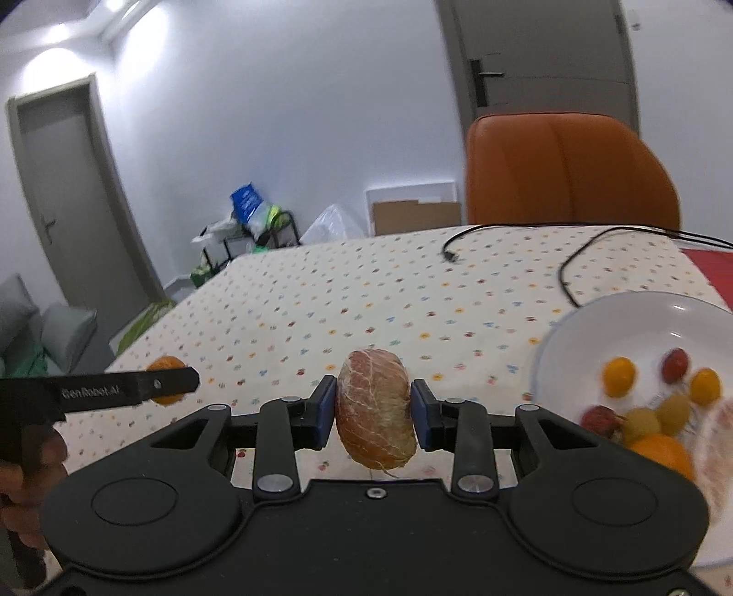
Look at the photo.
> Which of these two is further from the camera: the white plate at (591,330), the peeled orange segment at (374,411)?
The white plate
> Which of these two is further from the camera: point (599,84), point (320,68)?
Point (320,68)
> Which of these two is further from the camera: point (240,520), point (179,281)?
Point (179,281)
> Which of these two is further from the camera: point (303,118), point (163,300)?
Point (163,300)
